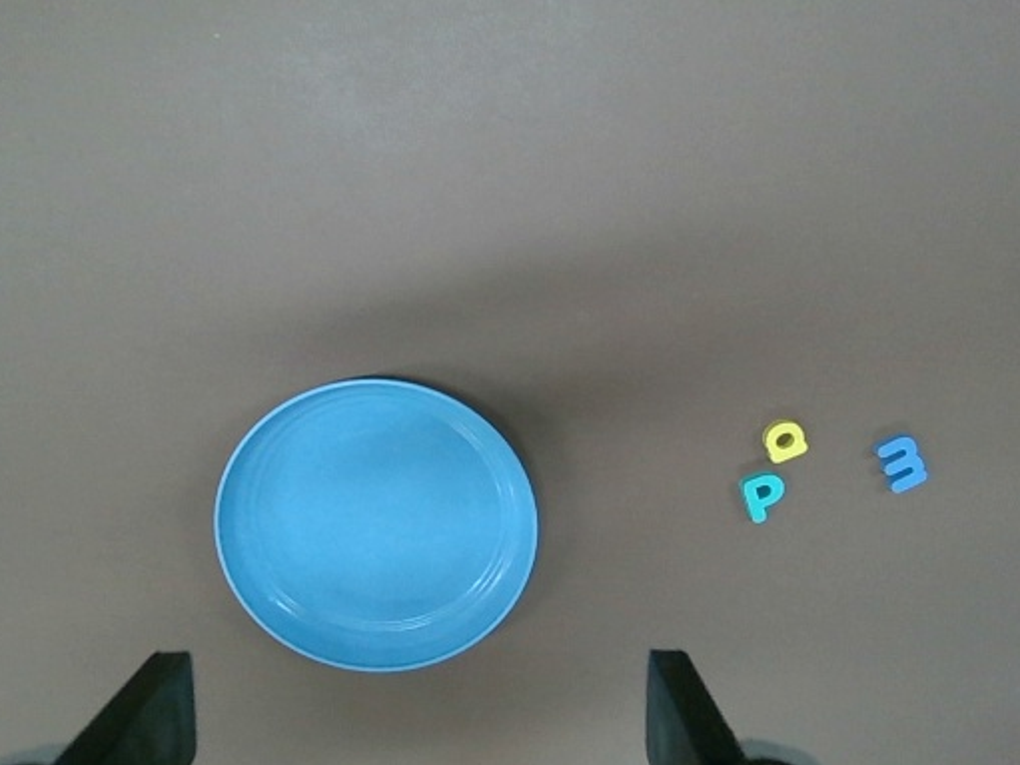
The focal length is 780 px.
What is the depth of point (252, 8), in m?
0.416
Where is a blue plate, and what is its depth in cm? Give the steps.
Location: (378, 508)
Edges: (216, 525), (535, 525)
Apparent size = 535 - 216 = 319 px
True size ≈ 19.6 cm
Depth = focal length · true size / apparent size = 780 · 19.6 / 319 = 47.9 cm
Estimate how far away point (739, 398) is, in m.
0.482
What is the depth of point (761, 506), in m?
0.494
